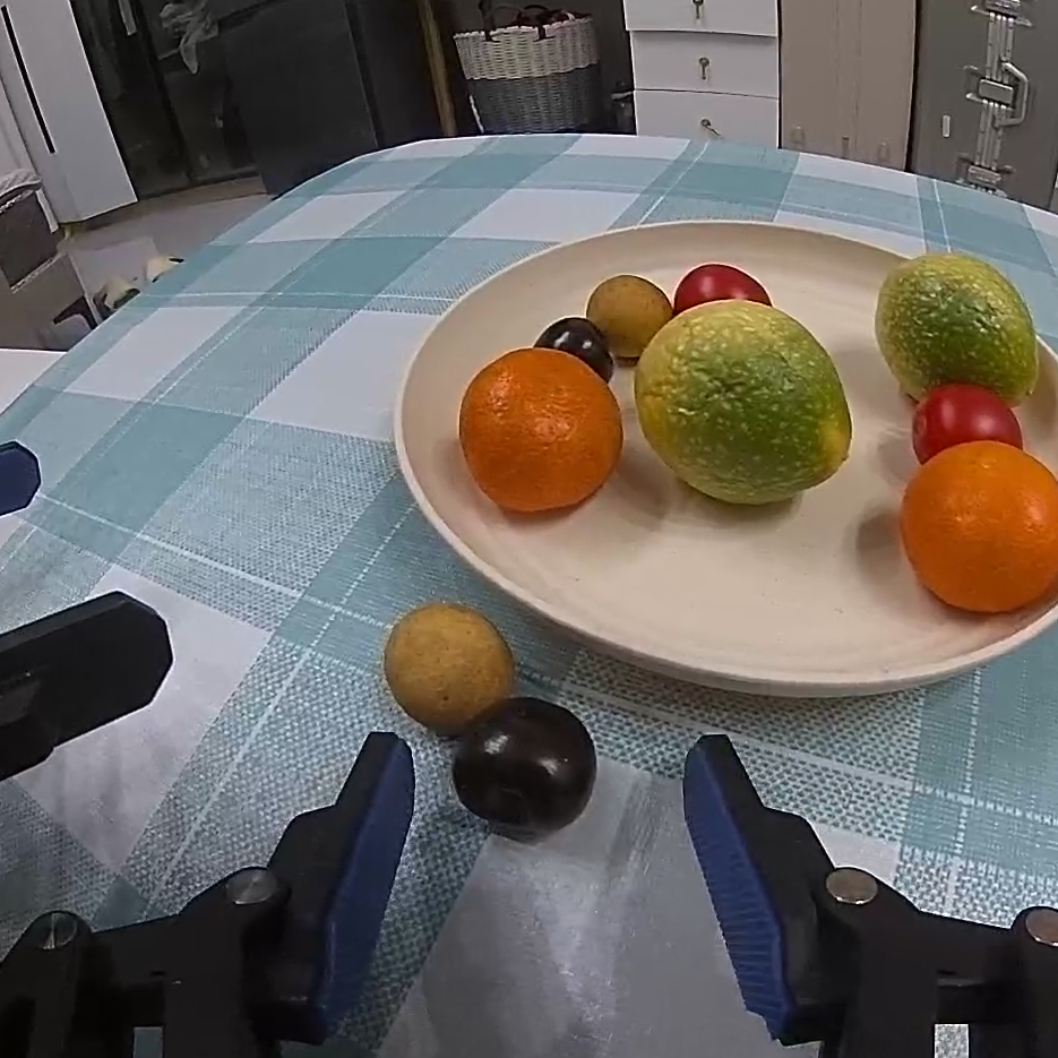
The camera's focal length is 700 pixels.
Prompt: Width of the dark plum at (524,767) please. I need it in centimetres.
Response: Something like 2.5 centimetres.

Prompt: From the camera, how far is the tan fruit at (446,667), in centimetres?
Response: Its depth is about 13.2 centimetres.

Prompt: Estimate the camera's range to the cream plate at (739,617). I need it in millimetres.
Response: It's roughly 152 millimetres from the lens.

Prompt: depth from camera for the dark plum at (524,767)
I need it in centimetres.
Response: Estimated at 11.5 centimetres.

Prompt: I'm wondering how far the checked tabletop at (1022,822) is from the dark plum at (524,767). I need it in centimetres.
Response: Around 10.5 centimetres.

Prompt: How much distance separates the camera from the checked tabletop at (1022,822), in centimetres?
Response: 11.4 centimetres.

